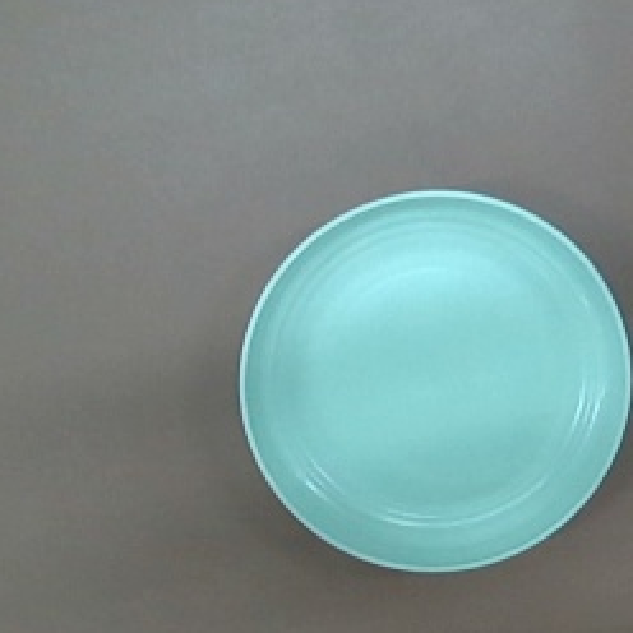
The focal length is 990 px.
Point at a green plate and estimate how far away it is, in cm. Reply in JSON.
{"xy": [437, 368], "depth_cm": 51.9}
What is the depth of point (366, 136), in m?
0.492
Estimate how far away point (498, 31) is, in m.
0.483
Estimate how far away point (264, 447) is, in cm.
50.4
